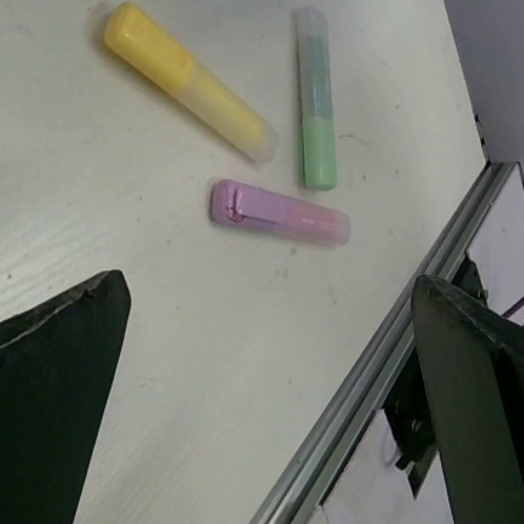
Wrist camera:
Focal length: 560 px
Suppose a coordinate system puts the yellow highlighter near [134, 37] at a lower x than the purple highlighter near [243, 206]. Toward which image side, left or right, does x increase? Right
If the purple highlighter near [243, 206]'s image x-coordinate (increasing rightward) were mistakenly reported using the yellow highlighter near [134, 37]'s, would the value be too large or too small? Too small
